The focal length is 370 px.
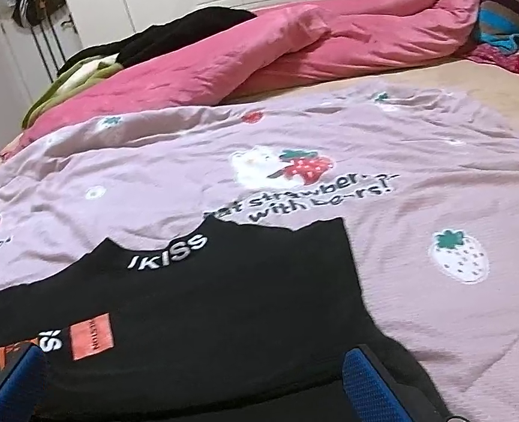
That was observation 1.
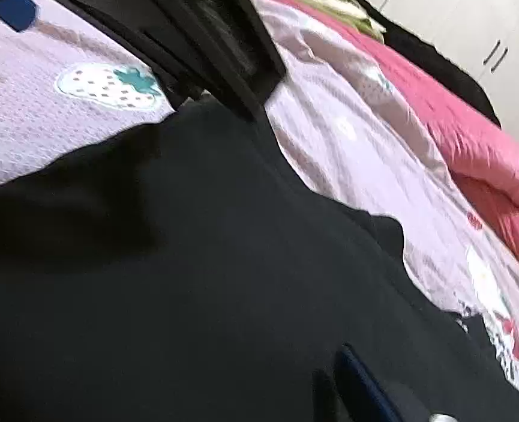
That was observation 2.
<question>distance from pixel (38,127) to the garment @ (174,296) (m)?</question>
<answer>roughly 0.112 metres</answer>
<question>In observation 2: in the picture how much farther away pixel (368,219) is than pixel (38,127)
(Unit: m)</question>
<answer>roughly 0.101 metres</answer>
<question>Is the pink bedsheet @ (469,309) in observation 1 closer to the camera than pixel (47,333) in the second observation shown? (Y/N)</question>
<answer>N</answer>
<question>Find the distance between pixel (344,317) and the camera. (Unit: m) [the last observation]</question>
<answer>roughly 0.156 metres</answer>
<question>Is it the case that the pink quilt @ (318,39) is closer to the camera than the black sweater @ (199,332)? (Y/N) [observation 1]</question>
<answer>N</answer>
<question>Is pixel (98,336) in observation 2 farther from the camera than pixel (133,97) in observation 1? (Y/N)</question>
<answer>N</answer>
